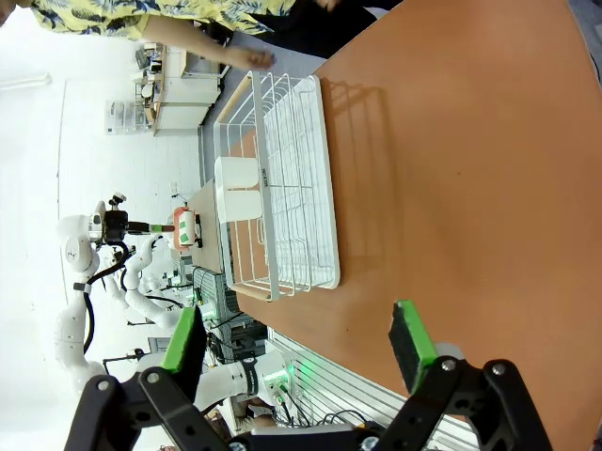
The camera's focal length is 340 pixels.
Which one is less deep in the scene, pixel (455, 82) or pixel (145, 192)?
Pixel (455, 82).

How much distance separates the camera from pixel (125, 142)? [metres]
About 3.81 m.

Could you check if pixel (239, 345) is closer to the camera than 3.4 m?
Yes.

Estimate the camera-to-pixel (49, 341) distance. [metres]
About 3.19 m.

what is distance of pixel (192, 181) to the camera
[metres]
About 4.27 m.

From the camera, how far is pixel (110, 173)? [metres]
About 3.71 m.

